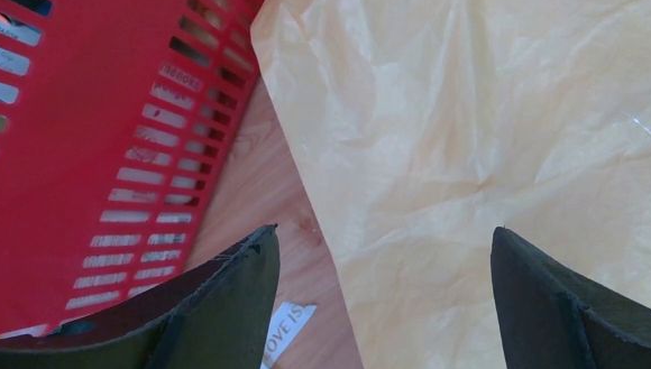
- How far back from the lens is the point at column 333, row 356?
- That's 36.0cm.
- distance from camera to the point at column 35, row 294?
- It's about 31.4cm away.
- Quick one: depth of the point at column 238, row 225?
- 41.9cm.
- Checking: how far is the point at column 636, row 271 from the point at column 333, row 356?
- The distance is about 21.5cm.
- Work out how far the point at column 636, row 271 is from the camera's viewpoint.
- It's 26.9cm away.
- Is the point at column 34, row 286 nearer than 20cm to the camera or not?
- No
